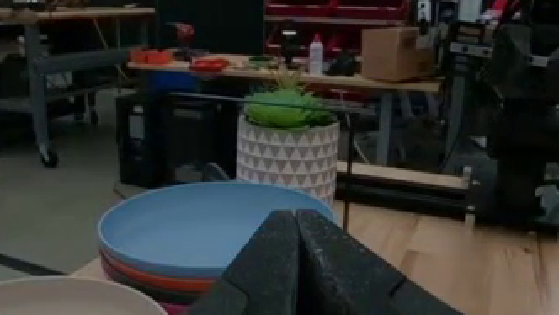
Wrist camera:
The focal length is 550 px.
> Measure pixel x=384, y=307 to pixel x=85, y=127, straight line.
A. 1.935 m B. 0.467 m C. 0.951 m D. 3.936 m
D
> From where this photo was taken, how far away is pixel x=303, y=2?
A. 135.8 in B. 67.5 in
A
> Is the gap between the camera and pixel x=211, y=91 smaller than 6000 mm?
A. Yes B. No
A
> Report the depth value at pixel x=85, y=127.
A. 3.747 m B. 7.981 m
A
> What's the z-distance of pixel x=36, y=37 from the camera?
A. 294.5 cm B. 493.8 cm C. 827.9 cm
A
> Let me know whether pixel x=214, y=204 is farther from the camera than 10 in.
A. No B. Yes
B
